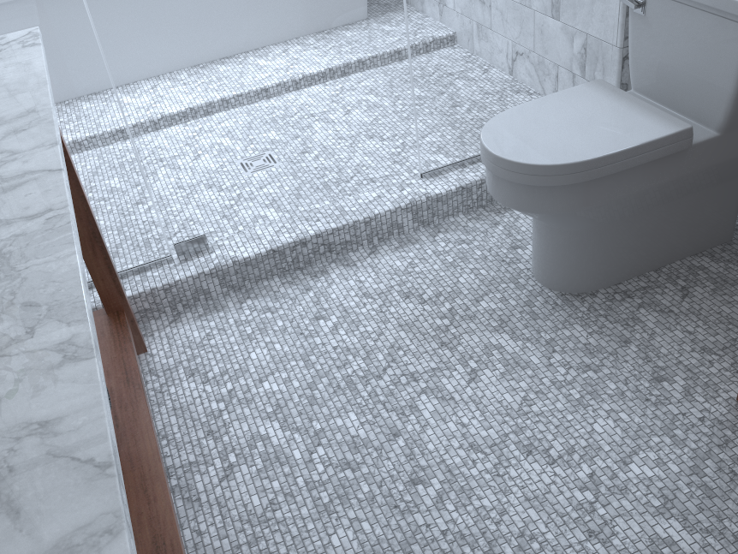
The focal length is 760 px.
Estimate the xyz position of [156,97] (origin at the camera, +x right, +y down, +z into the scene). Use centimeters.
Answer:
(-129, -109, 457)

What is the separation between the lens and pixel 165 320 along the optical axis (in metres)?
2.21

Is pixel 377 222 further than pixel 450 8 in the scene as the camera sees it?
No

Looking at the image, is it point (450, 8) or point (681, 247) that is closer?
point (681, 247)

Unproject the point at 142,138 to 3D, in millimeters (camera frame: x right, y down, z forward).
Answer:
(-1331, -815, 4424)

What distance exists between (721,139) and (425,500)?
1.13m

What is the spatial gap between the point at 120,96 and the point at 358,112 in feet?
4.90

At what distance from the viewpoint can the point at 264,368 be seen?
78.4 inches

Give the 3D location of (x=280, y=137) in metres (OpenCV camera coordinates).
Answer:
(-0.50, -0.79, 4.29)

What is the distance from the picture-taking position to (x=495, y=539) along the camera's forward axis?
1.51m

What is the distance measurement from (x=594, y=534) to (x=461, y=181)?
1.23 meters

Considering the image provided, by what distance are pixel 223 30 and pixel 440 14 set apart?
1.45 metres

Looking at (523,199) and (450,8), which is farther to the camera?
(450,8)

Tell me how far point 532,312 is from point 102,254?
1.13 meters

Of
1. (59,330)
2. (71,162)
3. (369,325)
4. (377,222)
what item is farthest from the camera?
(377,222)

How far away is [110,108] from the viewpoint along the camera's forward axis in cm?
458

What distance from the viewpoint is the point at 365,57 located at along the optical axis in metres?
4.75

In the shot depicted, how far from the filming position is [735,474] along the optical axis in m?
1.57

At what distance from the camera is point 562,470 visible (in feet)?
5.34

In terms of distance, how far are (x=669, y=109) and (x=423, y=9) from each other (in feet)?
11.5

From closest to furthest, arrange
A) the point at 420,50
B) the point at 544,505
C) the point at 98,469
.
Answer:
the point at 98,469
the point at 544,505
the point at 420,50

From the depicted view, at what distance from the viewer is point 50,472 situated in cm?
63

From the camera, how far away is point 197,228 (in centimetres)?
394
